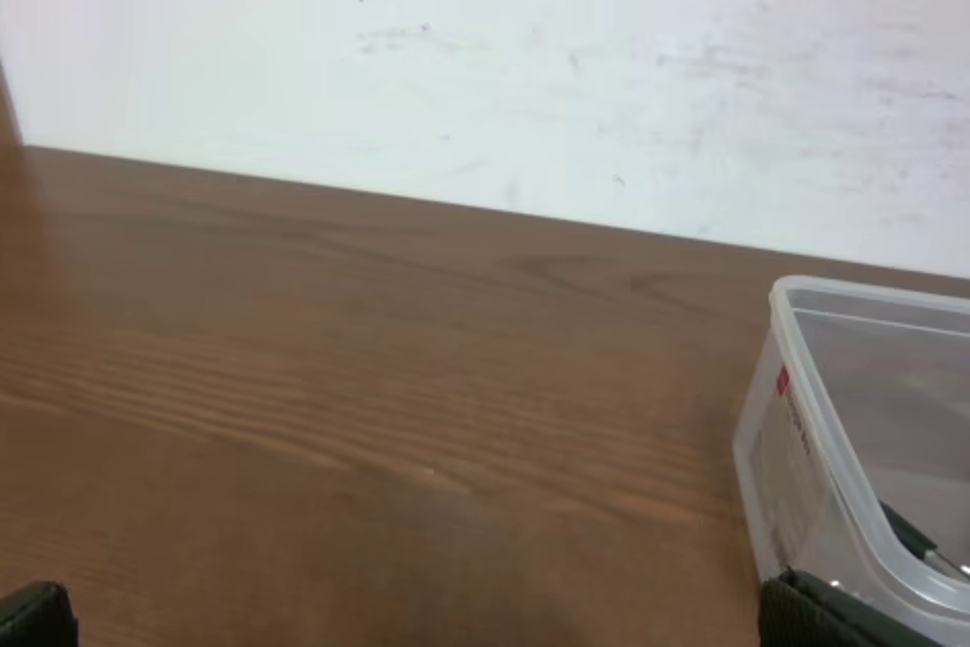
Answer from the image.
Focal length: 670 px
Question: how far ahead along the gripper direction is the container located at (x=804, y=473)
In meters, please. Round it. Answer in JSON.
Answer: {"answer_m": 0.14}

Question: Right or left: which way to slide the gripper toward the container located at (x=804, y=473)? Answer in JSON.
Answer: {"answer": "right"}

